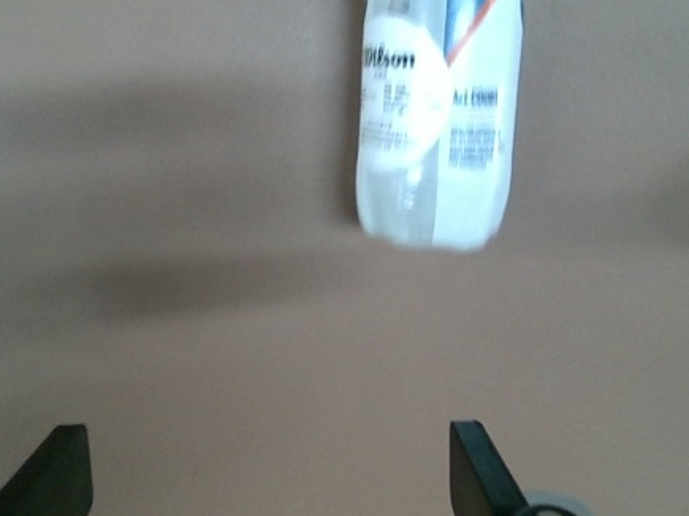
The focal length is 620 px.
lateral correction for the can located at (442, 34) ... right
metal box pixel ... Not in this picture
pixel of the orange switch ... Not found
